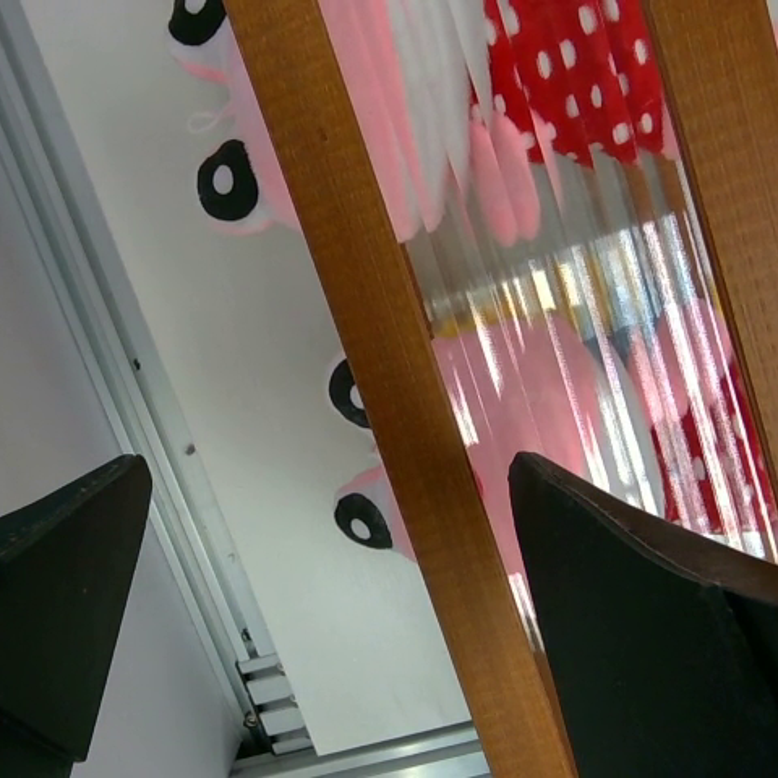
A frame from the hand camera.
Input: After a horizontal flip of the image, would the metal channel @ (120, 389) sit on the right side of the shelf rail @ (394, 359)?
Output: Yes.
Input: Suppose the picture is mirrored left-to-right. Is the shelf rail @ (394, 359) then to the right or left of the metal channel @ (120, 389)?
Output: Left.
Input: First claim: the metal channel @ (120, 389) is nearer the camera than the shelf rail @ (394, 359). Second claim: the shelf rail @ (394, 359) is nearer the camera than the metal channel @ (120, 389). Which is true, the second claim or the first claim?
Output: The second claim.
